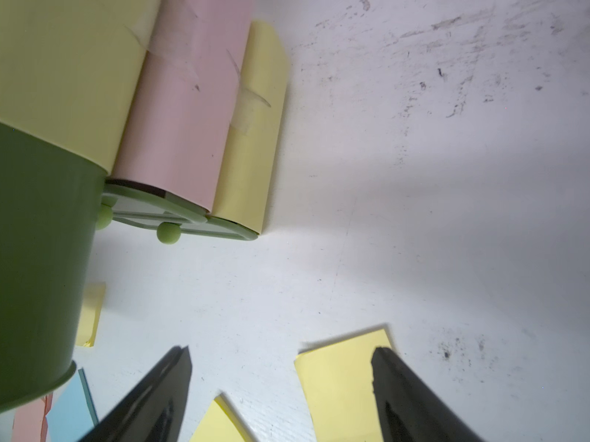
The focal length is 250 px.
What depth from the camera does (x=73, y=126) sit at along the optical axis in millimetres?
97

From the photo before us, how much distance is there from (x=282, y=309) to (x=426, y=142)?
0.189 metres

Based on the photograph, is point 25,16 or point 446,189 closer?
point 25,16

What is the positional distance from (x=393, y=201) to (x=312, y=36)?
0.223 metres

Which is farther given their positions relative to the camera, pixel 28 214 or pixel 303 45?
pixel 303 45

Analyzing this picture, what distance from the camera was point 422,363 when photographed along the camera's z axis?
0.187m

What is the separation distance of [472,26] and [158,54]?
0.271 metres

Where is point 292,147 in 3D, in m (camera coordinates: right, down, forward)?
(-0.004, -0.076, 0.276)

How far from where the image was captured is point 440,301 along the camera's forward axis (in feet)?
0.632

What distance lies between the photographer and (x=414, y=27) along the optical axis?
0.855 ft

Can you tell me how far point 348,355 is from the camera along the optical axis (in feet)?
0.665

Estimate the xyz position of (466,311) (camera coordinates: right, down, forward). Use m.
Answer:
(0.120, 0.059, 0.186)

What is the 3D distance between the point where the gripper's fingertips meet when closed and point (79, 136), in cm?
12.0

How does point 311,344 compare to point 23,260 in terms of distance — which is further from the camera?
point 311,344

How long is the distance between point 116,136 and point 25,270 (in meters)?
0.066

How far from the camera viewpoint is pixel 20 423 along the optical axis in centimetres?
32.3

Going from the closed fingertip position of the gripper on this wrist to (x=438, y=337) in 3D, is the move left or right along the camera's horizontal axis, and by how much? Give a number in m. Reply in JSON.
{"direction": "right", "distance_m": 0.109}

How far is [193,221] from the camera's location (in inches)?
7.13

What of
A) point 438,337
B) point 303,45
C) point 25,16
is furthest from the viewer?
point 303,45

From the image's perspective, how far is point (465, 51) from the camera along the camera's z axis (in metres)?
0.235

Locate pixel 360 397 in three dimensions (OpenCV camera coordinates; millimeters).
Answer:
(48, 125, 193)

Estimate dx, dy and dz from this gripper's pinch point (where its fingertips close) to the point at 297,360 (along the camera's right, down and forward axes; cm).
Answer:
(0.8, 6.2, 12.1)

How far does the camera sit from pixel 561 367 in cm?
16.4

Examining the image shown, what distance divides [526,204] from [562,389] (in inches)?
4.26

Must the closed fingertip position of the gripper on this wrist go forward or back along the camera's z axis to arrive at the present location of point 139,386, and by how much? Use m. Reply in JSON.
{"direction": "back", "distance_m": 0.023}

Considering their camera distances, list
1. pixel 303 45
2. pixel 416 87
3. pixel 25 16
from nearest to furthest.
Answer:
pixel 25 16, pixel 416 87, pixel 303 45

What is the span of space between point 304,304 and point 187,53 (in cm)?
20.0
